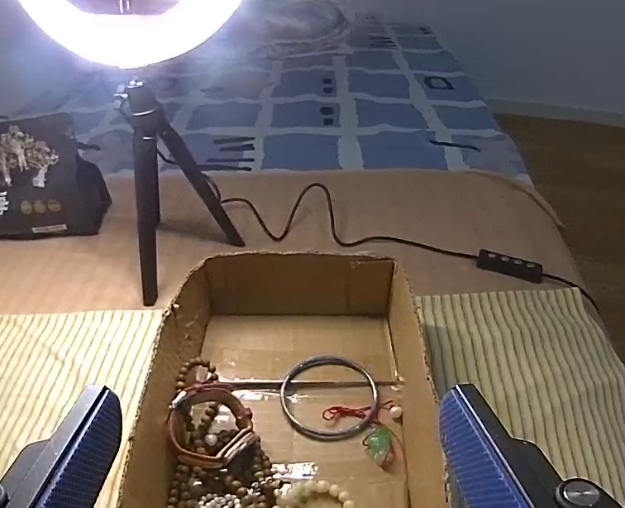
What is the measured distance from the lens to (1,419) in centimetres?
33.8

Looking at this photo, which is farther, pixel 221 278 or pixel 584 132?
pixel 584 132

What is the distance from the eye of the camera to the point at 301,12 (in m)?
1.074

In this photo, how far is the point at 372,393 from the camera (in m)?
0.365

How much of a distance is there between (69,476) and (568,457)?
0.343 metres

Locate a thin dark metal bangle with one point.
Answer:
(333, 397)

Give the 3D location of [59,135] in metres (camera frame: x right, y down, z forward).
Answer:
(-0.268, -0.127, 0.485)

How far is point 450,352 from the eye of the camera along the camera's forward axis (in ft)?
1.306

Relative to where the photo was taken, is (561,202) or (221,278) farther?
(561,202)

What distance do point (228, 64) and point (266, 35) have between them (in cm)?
11.5

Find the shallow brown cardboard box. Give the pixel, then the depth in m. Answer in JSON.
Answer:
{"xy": [412, 337], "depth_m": 0.351}

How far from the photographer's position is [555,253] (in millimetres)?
516

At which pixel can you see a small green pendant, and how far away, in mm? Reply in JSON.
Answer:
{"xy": [379, 443], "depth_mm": 327}

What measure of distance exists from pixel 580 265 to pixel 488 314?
0.740m

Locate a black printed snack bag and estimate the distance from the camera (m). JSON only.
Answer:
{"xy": [7, 186], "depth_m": 0.510}

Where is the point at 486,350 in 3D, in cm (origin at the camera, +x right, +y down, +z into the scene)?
(14.3, 7.8, 39.7)

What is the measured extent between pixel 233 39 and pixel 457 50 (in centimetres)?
82.2

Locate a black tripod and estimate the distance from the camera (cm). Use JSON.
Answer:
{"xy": [146, 174], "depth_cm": 43.4}

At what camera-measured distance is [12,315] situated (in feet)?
1.422

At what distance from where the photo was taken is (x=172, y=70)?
1.075 meters

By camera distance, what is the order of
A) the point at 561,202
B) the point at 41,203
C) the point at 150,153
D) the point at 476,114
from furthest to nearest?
the point at 561,202, the point at 476,114, the point at 41,203, the point at 150,153

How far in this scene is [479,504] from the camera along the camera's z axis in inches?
3.46
